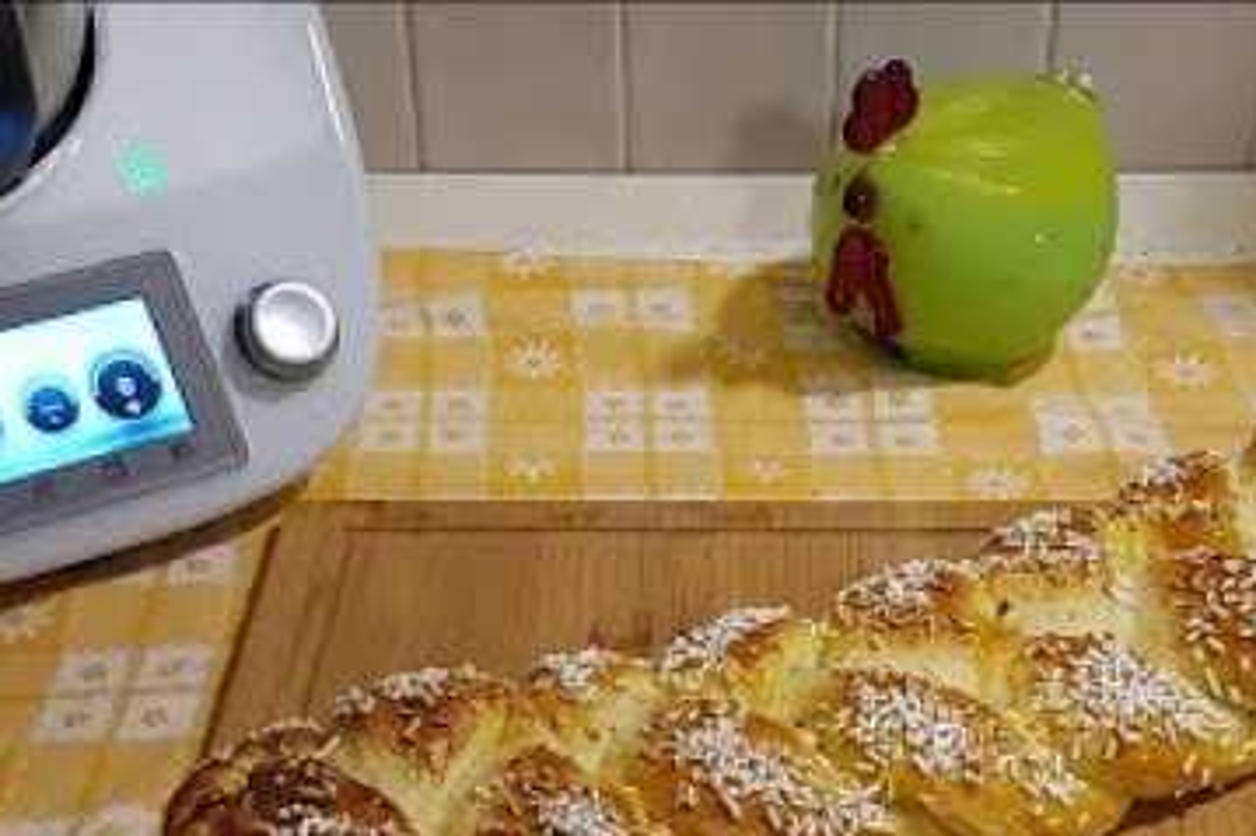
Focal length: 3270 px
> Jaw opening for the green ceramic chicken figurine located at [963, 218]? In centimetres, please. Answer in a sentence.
From the image, the width of the green ceramic chicken figurine located at [963, 218] is estimated at 11.2 cm.
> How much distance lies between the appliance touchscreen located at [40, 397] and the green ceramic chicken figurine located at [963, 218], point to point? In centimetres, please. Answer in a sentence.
The estimated distance from the green ceramic chicken figurine located at [963, 218] to the appliance touchscreen located at [40, 397] is 33.1 cm.
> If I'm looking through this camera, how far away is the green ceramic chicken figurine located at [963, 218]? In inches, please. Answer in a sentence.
In camera coordinates, the green ceramic chicken figurine located at [963, 218] has a depth of 45.4 in.
